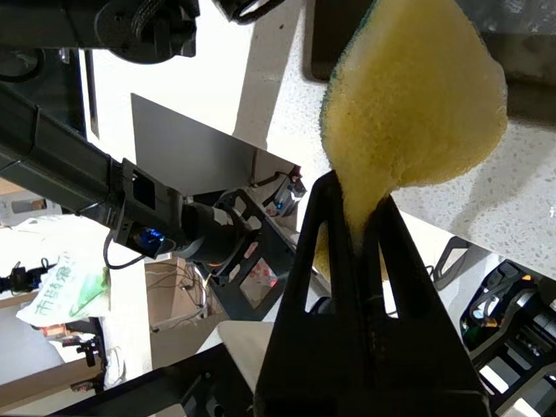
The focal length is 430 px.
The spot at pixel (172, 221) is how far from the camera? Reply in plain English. About 57.8cm.
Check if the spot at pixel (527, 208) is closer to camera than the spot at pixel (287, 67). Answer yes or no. Yes.
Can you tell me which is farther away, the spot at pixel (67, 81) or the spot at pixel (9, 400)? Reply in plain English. The spot at pixel (9, 400) sits farther back.
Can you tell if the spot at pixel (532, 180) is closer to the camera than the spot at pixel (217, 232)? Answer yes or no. Yes.
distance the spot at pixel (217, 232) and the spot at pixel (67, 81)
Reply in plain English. ~92.5cm
